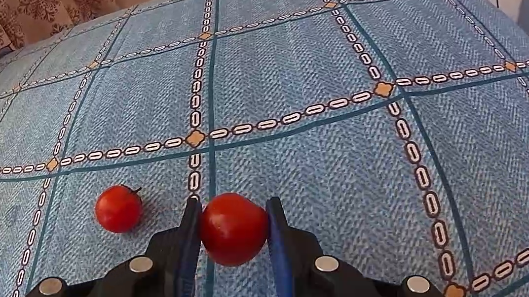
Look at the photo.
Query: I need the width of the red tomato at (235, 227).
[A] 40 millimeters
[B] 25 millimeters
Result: [B] 25 millimeters
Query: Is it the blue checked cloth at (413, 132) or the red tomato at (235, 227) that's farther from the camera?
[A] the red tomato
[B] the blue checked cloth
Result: [B] the blue checked cloth
